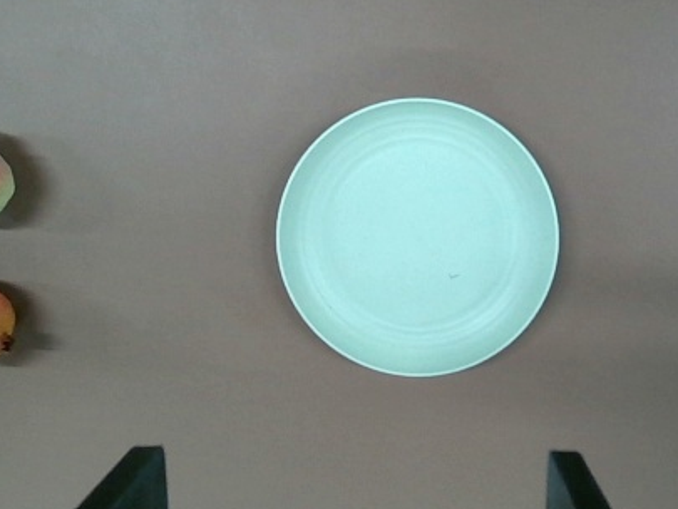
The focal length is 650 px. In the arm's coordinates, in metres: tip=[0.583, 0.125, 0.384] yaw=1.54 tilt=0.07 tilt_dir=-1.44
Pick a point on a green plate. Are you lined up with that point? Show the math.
Green plate: pixel (419, 236)
Spot straight below the gripper: (418, 242)
Offset right in the picture ≈ 0.001 m
Offset up in the picture ≈ 0.004 m
Picture right, in the arm's axes = (cos(yaw), sin(yaw)) = (cos(1.54), sin(1.54)) = (0.031, 1.000)
Picture up, in the arm's axes = (-sin(yaw), cos(yaw)) = (-1.000, 0.031)
Move = offset right · picture right + offset up · picture up = 0.001 · (0.031, 1.000) + 0.004 · (-1.000, 0.031) = (-0.004, 0.001) m
New position = tip + move = (0.583, 0.125) + (-0.004, 0.001) = (0.579, 0.126) m
Length of the move = √((-0.004)² + 0.001²) = 0.004 m
Lined up (within 0.02 m)? 0.004 < 0.02, so yes
